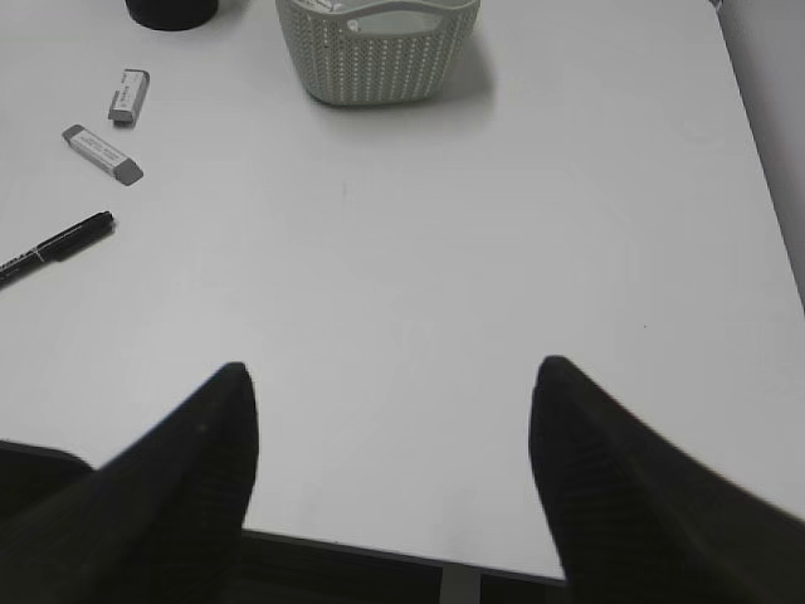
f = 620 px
Q1. From the tips of the fingers, how far forward along the approach axis is the basket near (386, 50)? Report lengths in centimetres. Reply in plain English.
A1. About 37.0 centimetres, forward only.

Q2. How much space is there between your fingertips and the black pen? Report lengths in centimetres. Reply in plain English.
A2. I'd put it at 34.3 centimetres.

Q3. sideways move needed to align with the basket? Report lengths in centimetres. Reply in plain English.
A3. It's 0.2 centimetres to the left.

